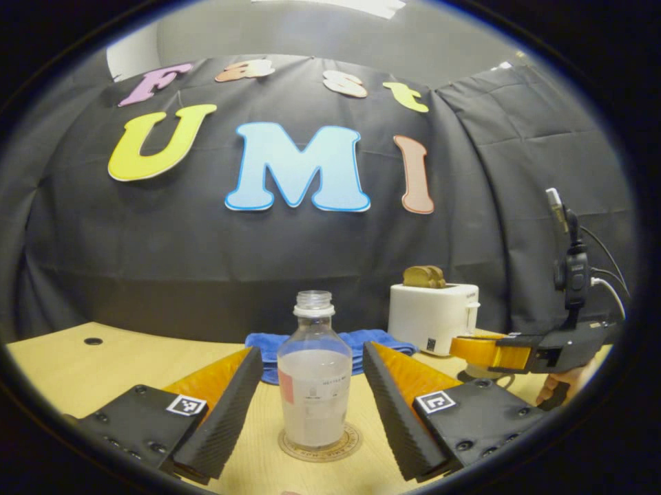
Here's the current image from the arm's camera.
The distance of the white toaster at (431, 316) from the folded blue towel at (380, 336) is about 0.132 metres.
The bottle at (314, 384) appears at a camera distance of 0.147 metres.
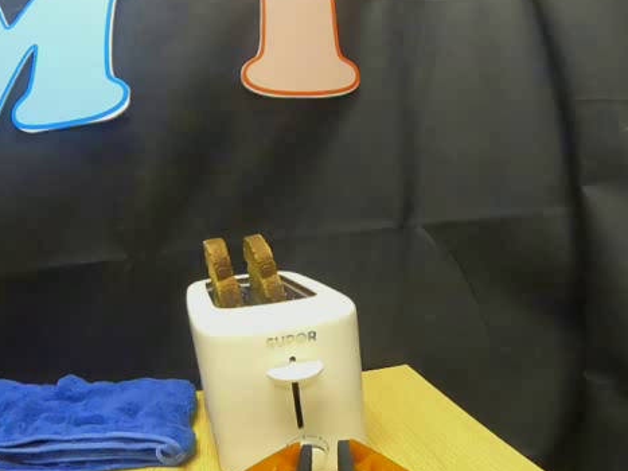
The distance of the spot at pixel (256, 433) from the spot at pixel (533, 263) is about 0.372 metres.
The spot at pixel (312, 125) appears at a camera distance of 0.504 metres.
